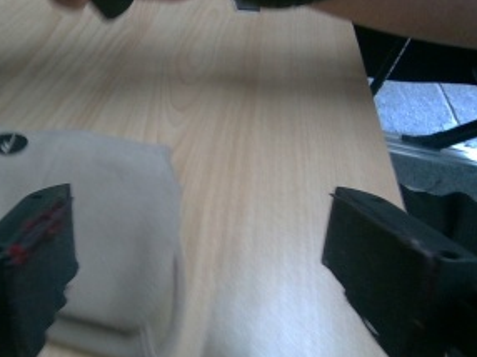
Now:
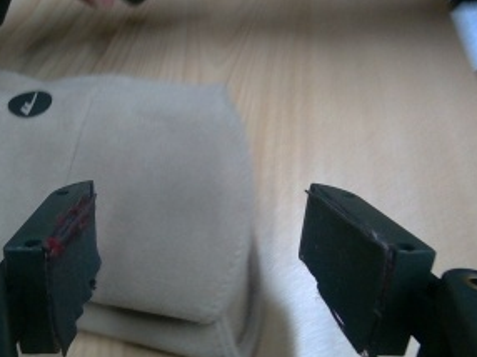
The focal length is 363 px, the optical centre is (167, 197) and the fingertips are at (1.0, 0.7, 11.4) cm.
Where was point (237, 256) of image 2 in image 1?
[161, 279]
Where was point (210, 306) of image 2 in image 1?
[135, 317]
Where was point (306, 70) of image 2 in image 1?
[248, 133]
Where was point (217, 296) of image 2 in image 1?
[142, 309]
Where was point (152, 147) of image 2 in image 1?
[104, 191]
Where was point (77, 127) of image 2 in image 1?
[46, 168]
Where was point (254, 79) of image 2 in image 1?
[204, 138]
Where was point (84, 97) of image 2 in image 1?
[54, 144]
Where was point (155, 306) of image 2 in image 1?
[90, 314]
